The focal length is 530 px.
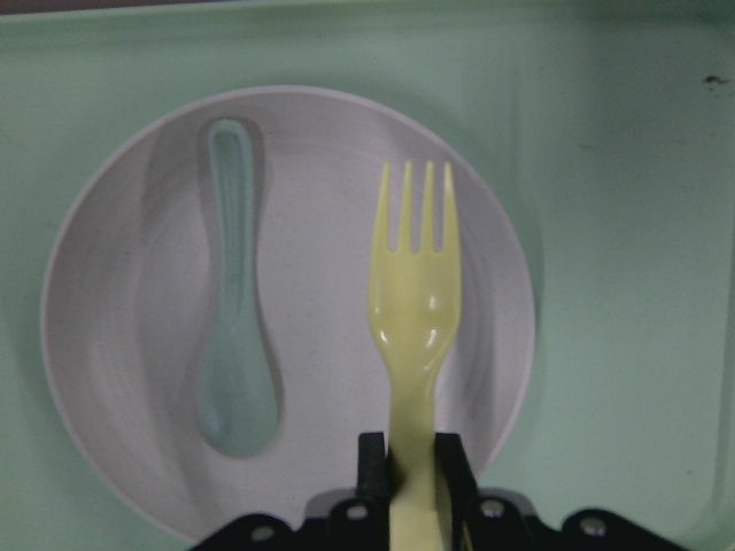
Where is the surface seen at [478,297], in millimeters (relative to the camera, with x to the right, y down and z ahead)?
(48, 9, 236)

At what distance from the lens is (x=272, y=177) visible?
226 millimetres

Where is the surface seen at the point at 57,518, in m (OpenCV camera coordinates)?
(-0.146, 0.113, 0.249)

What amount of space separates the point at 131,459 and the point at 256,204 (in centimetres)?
12.6

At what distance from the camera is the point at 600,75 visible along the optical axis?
227mm

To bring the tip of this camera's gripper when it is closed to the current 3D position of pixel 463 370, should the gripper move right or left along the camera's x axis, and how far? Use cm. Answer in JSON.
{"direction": "right", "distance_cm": 3.1}

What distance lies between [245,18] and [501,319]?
0.542 ft

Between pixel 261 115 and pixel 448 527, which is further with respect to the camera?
pixel 261 115

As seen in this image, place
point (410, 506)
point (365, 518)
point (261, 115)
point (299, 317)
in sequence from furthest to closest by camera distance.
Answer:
1. point (299, 317)
2. point (261, 115)
3. point (410, 506)
4. point (365, 518)

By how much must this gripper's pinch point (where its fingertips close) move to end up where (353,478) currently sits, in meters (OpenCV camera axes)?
(-0.020, 0.037, 0.091)

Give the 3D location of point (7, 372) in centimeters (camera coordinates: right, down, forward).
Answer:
(-16.1, 4.3, 23.7)

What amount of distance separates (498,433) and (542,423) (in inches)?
1.36

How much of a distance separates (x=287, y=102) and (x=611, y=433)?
0.211 meters

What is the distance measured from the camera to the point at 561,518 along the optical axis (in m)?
0.262

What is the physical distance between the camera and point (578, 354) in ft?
0.814

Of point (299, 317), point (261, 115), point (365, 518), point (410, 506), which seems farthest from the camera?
point (299, 317)

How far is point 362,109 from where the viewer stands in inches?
8.06

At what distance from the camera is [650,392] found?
253 millimetres

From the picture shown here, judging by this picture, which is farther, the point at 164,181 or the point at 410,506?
the point at 164,181

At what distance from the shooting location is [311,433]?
24.6cm

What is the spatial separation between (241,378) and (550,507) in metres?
0.163

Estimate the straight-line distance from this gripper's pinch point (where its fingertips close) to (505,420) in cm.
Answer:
8.4

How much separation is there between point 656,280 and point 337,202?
0.150 meters

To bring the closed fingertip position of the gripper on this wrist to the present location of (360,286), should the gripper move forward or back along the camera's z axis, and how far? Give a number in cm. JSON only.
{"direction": "forward", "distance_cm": 7.5}

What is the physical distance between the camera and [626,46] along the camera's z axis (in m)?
0.225

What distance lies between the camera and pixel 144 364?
0.773ft

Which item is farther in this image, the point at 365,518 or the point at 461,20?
the point at 461,20
